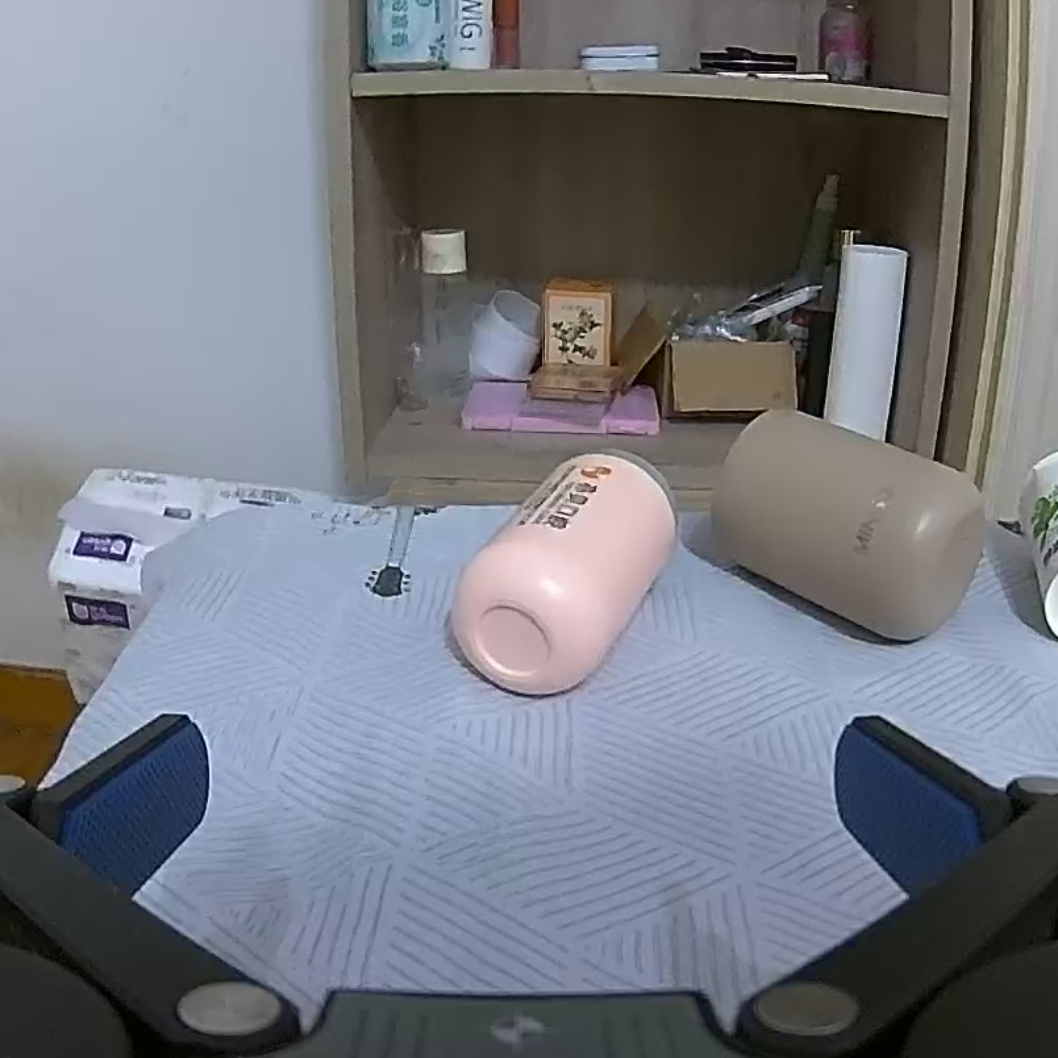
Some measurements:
1. Would swinging the camera right bring the taupe cup at pixel (856, 527) closer to the middle of the image?
yes
2. Loading items starting from the right side of the image, is the pink cup at pixel (566, 573) loaded after or before the taupe cup at pixel (856, 527)?
after
